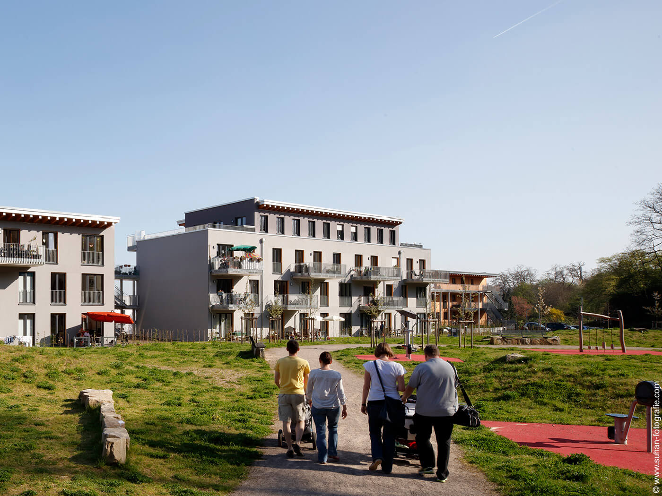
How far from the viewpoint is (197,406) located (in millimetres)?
13586

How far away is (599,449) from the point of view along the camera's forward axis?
10.5m

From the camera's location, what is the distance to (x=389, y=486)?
7.60 m

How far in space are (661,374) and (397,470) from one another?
1353cm

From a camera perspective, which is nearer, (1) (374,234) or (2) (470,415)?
(2) (470,415)

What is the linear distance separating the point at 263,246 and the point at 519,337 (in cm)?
2036

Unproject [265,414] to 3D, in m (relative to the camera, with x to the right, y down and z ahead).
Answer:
(-1.47, 3.77, 12.95)

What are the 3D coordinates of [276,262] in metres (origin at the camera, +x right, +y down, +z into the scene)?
(-4.41, 1.17, 46.50)

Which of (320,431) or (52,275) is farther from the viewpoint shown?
(52,275)

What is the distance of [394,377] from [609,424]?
7.91m

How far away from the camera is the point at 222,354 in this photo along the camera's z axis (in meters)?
24.6

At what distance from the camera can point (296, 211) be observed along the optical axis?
162 ft

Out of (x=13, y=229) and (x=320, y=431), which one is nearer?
(x=320, y=431)

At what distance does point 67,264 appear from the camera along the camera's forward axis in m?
36.4

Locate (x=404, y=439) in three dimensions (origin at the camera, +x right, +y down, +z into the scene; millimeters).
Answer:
(1147, 2990, 8906)

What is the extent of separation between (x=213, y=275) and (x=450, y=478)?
116 ft

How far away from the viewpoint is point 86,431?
33.8 ft

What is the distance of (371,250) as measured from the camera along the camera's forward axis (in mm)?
53969

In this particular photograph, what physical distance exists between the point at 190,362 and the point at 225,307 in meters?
19.4

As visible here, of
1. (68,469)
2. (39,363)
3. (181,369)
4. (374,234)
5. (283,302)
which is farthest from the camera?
(374,234)

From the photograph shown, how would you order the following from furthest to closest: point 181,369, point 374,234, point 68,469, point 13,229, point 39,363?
point 374,234, point 13,229, point 181,369, point 39,363, point 68,469

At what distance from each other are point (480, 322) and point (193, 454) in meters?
67.5

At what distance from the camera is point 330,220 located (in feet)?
170
